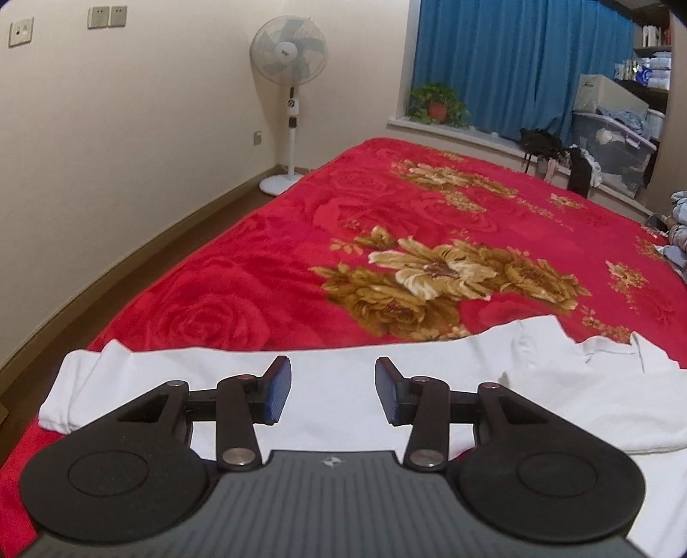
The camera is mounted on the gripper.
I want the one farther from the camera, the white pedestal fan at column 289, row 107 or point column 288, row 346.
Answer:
The white pedestal fan at column 289, row 107.
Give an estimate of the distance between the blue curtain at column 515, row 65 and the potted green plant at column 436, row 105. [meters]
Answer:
0.80m.
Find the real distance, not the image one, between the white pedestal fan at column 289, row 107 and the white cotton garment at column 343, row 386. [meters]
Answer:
1.79m.
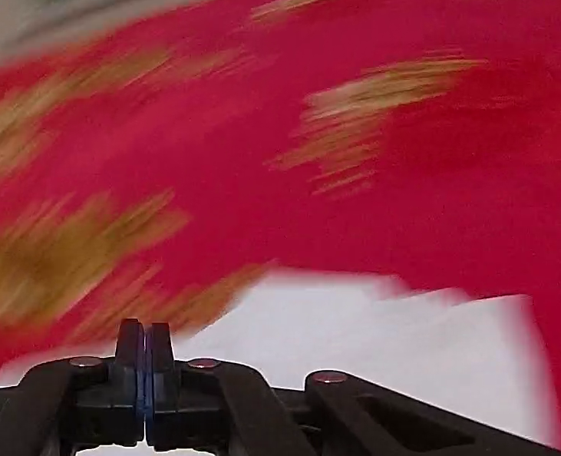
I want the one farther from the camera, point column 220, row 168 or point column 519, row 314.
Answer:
Point column 220, row 168.
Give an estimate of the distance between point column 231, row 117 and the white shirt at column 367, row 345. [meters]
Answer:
0.42m.
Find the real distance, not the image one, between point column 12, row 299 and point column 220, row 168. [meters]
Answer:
0.23m.
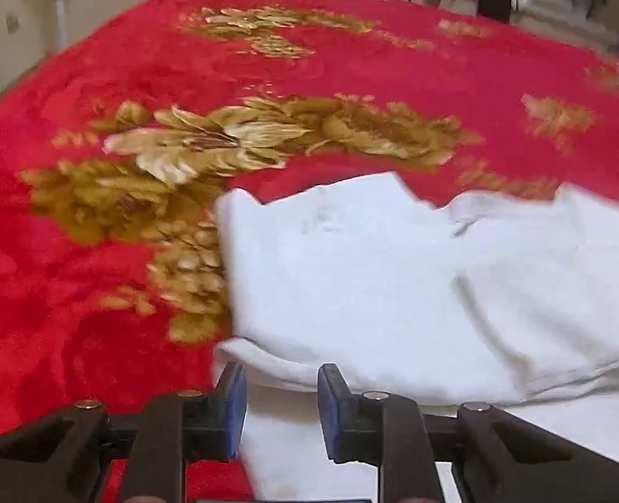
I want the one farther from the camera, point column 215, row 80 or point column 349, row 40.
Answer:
Point column 349, row 40.
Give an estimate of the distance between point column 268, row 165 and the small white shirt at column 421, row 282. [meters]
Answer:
0.21m.
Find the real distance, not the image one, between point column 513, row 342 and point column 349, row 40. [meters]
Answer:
0.77m.
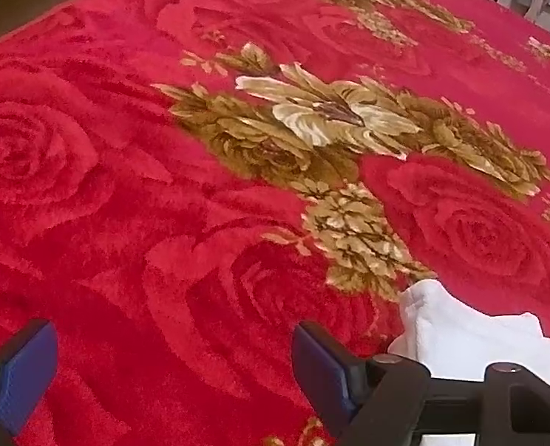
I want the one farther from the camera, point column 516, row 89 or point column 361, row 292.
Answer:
Point column 516, row 89.
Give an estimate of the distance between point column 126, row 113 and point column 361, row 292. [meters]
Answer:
0.25m.
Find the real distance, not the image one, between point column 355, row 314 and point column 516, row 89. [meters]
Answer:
0.71m.
